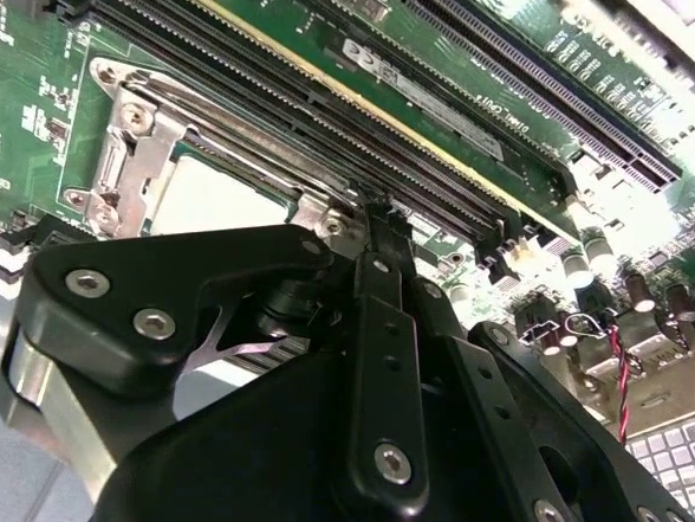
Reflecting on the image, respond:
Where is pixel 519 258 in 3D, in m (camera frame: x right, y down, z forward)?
(0.053, -0.001, 0.143)

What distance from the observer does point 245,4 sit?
0.092m

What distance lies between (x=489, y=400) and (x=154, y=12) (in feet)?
0.394

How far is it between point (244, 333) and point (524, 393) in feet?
0.210

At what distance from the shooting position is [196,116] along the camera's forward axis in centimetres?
13.7

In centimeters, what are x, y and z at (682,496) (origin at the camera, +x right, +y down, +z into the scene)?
(10.6, 7.5, 14.8)

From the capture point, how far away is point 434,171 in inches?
5.47

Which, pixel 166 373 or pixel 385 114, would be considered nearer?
pixel 166 373

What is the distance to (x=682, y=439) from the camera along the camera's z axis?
0.508ft

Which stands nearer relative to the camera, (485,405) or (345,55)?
(485,405)

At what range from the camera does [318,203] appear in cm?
15.1

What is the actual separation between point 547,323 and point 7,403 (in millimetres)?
160

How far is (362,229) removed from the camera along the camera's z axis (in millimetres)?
149

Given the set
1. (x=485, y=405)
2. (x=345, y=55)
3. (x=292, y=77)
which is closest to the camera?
(x=485, y=405)

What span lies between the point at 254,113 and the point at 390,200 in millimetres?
50

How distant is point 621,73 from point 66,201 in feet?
0.604

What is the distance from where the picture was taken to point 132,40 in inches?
4.82

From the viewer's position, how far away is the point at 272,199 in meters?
0.151

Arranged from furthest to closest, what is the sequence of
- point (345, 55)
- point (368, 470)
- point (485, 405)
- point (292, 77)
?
point (292, 77)
point (345, 55)
point (485, 405)
point (368, 470)

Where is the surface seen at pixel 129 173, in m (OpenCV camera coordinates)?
(-0.071, -0.028, 0.150)

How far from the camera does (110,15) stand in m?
0.119

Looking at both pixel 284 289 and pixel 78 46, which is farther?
pixel 78 46

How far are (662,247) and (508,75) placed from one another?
0.288 ft
